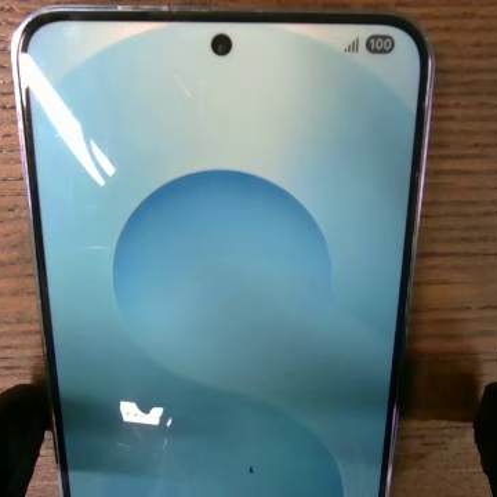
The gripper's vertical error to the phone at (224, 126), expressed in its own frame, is 0.057 m up.
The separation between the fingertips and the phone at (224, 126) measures 0.058 m.
